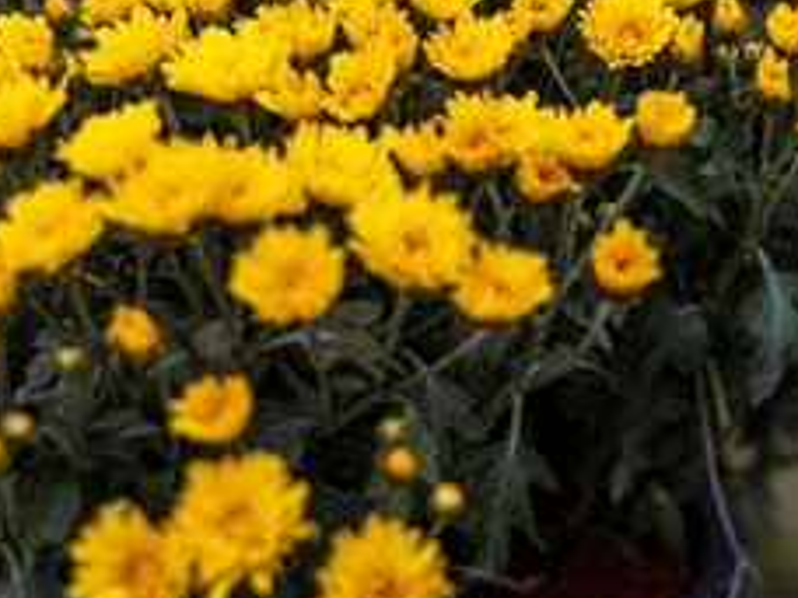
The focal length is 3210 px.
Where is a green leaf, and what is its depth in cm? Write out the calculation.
Pixel: (775, 326)
Endpoints: (761, 403), (778, 271)
Size in pixels = sqrt((778 - 761)^2 + (403 - 271)^2) = 133 px
Actual size ≈ 4.1 cm
Distance = focal length * actual size / size in pixels = 3210 * 4.1 / 133 = 99.0 cm
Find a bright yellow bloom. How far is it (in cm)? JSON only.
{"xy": [239, 522], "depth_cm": 88.7}
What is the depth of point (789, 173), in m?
1.002
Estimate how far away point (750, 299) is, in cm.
100.4
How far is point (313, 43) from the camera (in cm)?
95.7
